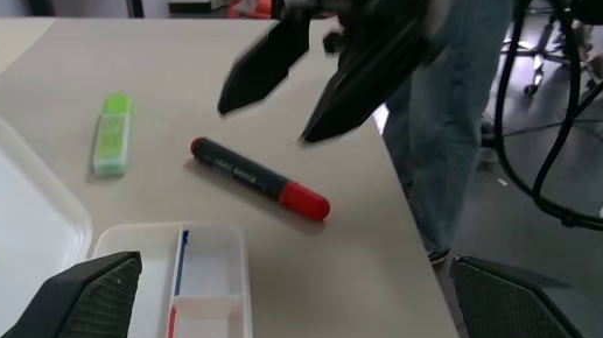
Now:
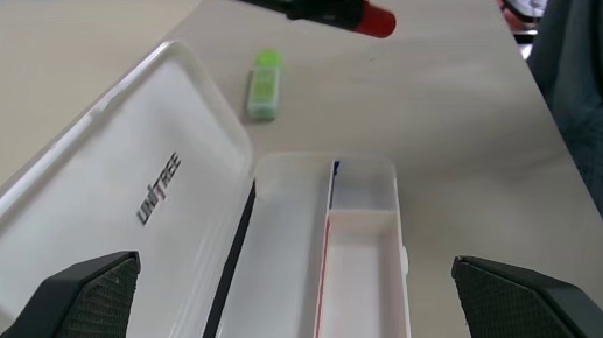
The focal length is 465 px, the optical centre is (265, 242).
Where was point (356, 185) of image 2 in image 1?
[206, 257]
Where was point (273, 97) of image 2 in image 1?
[121, 151]
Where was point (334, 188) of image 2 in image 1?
[182, 262]
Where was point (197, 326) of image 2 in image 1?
out of view
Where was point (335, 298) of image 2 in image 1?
out of view
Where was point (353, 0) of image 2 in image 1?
moved
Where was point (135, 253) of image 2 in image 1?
on the gripper
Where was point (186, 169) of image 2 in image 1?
out of view
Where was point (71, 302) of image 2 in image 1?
on the gripper
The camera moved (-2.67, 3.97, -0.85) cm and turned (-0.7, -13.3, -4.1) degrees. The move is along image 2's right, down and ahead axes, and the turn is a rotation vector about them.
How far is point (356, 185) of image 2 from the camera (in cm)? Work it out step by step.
Match in image 1: (206, 257)
Lens distortion: small
Without the rotation = (206, 257) rotated by (0.7, 13.3, 4.1) degrees = (314, 251)
Disparity in y = 251 - 185 = 66 px
Pixels from centre = 251 - 242 = 9 px
Depth = (focal length · move down - pixels from centre · move ahead) / disparity = (465 · 3.97 - 9 · (-0.85)) / 66 = (1846.05 - (-7.65)) / 66 = 1853.7 / 66 = 28.1 cm
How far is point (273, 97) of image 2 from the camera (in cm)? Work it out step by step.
Match in image 1: (121, 151)
Lens distortion: small
Without the rotation = (121, 151) rotated by (0.7, 13.3, 4.1) degrees = (240, 143)
Disparity in y = 143 - 97 = 46 px
Pixels from centre = 143 - 242 = -99 px
Depth = (focal length · move down - pixels from centre · move ahead) / disparity = (465 · 3.97 - (-99) · (-0.85)) / 46 = (1846.05 - 84.15) / 46 = 1761.9 / 46 = 38.3 cm
